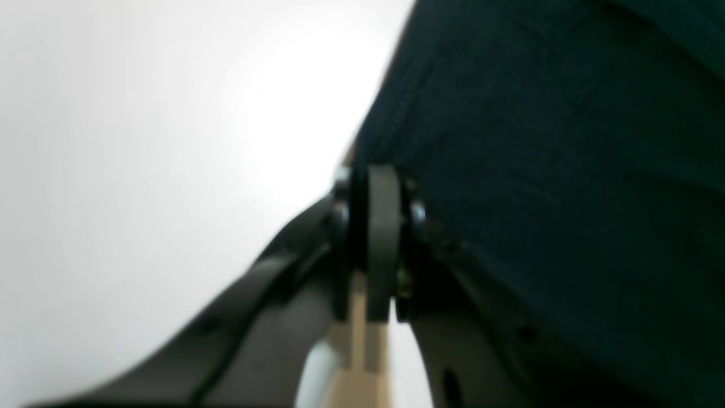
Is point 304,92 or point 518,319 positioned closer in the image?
point 518,319

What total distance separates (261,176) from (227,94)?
1.12 inches

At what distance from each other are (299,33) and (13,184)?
0.307 feet

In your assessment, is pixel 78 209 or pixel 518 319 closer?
pixel 518 319

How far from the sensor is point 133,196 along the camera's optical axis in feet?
0.34

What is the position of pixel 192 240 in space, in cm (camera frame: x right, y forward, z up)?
(-4.9, 10.6, -1.1)

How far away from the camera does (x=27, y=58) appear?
10.5 cm

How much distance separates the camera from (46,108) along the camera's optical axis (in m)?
0.10

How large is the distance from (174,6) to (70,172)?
0.197 ft

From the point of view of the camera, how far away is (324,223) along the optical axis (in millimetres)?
95

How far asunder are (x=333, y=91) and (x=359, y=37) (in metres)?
0.02

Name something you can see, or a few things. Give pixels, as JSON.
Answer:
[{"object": "T-shirt", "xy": [601, 170]}]

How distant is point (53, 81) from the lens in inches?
4.13

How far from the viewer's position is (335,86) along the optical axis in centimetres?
12.6

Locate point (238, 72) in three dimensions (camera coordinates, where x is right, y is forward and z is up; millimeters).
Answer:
(-40, 118, 42)

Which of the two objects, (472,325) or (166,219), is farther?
(166,219)

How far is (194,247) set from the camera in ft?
0.35

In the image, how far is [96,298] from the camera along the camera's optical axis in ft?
0.32
